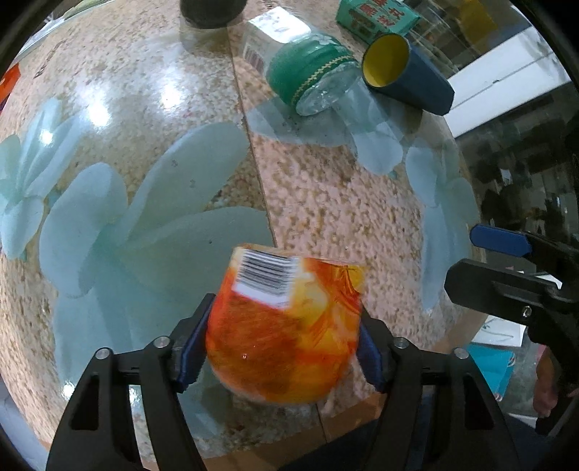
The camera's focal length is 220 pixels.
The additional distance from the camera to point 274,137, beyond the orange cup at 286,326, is 8.3 cm.
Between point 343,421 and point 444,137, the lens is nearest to point 343,421.
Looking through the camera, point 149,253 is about 11.2 cm away.
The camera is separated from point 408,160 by 19.1 cm.
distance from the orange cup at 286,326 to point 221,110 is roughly 14.6 cm
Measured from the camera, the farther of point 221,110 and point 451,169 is point 451,169.
